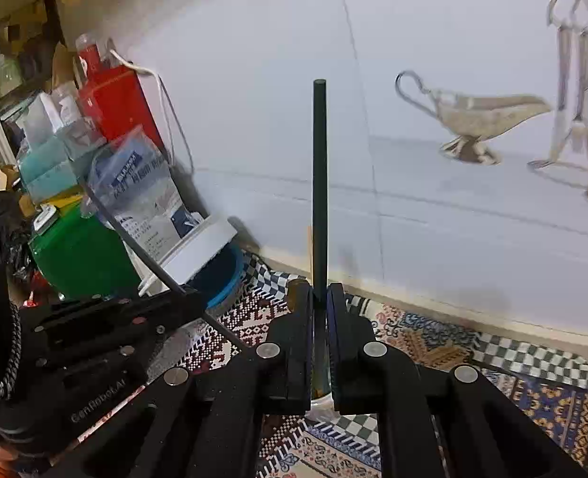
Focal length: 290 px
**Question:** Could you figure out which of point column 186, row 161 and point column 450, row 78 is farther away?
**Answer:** Point column 186, row 161.

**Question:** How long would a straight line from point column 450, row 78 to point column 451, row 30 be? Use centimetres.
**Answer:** 4.1 cm.

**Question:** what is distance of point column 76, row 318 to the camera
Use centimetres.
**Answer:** 13.2 cm.

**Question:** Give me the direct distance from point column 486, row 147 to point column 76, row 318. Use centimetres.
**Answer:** 32.1 cm.

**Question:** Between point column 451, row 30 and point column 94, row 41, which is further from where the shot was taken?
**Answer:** Point column 94, row 41.

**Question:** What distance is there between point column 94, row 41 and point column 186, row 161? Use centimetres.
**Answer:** 32.7 cm.

